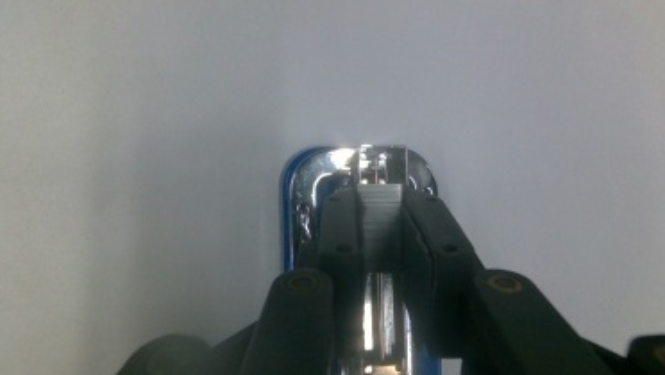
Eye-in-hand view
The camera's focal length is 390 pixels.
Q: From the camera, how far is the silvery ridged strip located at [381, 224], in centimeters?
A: roughly 9.2 centimeters
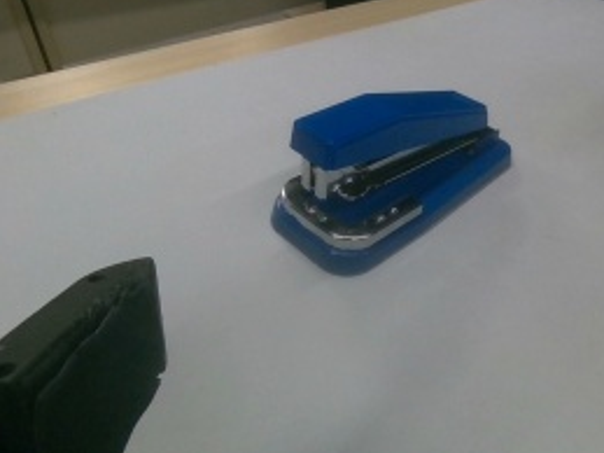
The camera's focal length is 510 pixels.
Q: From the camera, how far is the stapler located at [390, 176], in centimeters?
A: roughly 22.4 centimeters
